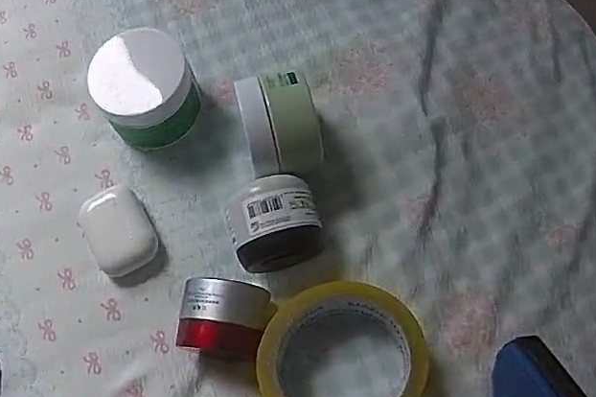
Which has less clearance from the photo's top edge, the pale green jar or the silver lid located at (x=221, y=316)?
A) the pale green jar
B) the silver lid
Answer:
A
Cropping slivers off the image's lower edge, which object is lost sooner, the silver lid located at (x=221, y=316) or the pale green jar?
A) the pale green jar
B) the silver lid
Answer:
B
